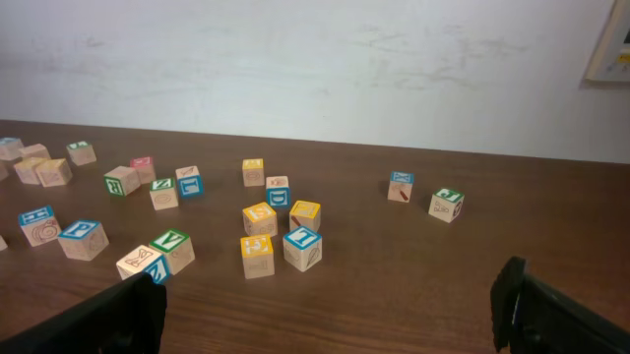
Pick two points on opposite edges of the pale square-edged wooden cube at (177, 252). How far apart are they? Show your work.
Physical span ≈ 4.0 cm
Opposite edges: (163, 234), (187, 264)
Span in the image = √((187 − 163)² + (264 − 234)²) = 38 px
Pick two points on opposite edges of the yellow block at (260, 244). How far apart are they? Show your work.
Physical span ≈ 3.1 cm
Opposite edges: (241, 248), (271, 243)
Span in the image = √((271 − 241)² + (248 − 243)²) = 30 px
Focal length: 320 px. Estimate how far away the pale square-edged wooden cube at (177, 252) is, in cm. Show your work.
Depth = focal length × physical span ÷ span in the image = 320 × 4.0 ÷ 38 = 33.7 cm
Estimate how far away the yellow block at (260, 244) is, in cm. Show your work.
Depth = focal length × physical span ÷ span in the image = 320 × 3.1 ÷ 30 = 33.1 cm
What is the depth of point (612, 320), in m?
0.286
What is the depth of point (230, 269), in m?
0.336
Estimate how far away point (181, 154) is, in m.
0.581
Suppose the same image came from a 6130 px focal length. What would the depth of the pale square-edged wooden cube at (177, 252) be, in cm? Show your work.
Depth = focal length × physical span ÷ span in the image = 6130 × 4.0 ÷ 38 = 645.3 cm
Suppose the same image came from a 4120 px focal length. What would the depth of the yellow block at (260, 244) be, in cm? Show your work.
Depth = focal length × physical span ÷ span in the image = 4120 × 3.1 ÷ 30 = 425.7 cm
